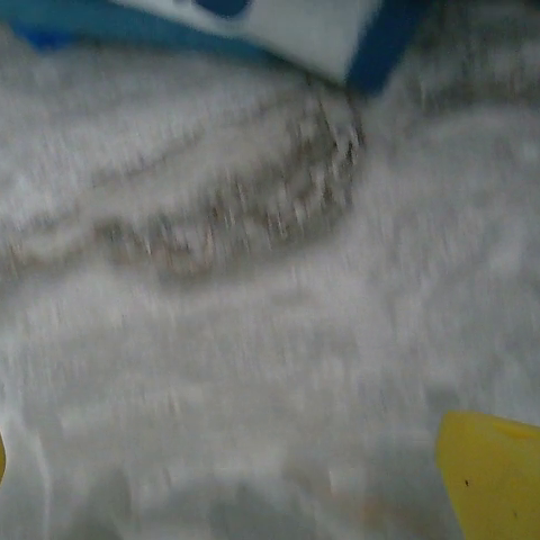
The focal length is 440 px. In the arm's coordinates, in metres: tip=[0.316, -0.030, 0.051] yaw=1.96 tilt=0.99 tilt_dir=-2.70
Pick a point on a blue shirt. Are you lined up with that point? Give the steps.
Blue shirt: pixel (191, 23)
Spot straight below the gripper: (231, 462)
Offset right in the image ≈ -0.008 m
Offset up in the image ≈ 0.164 m
Image right, in the arm's axes = (cos(yaw), sin(yaw)) = (cos(1.96), sin(1.96)) = (-0.379, 0.925)
Image up, in the arm's axes = (-sin(yaw), cos(yaw)) = (-0.925, -0.379)
Move = offset right × image right + offset up × image up = -0.008 × (-0.379, 0.925) + 0.164 × (-0.925, -0.379) = (-0.149, -0.070) m
Goal = tip + move = (0.316, -0.030) + (-0.149, -0.070) = (0.167, -0.100) m
Distance to move = √((-0.149)² + (-0.070)²) = 0.165 m
Lined up (within 0.02 m)? 0.165 ≥ 0.02, so no
